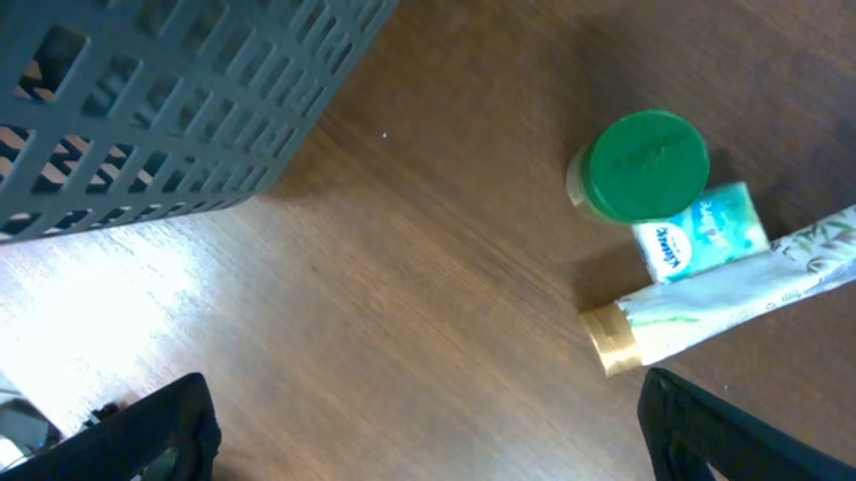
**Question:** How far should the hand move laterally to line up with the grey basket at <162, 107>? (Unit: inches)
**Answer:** 4.6 to the left

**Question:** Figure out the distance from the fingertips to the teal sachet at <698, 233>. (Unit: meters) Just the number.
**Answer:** 0.281

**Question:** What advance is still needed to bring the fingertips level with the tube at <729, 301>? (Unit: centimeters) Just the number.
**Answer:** 16.9

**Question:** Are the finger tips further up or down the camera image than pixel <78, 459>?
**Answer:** up

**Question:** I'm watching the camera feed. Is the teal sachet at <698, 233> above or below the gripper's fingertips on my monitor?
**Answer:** above

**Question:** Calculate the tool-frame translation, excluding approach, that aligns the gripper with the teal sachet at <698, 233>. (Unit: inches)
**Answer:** 7.4 to the right and 2.1 down

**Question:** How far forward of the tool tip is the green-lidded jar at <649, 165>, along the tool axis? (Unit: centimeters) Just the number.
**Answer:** 17.6

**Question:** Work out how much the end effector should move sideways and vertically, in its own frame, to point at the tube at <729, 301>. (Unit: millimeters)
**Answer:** 199 to the right and 89 down

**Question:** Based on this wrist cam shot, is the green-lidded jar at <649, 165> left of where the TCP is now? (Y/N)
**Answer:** N

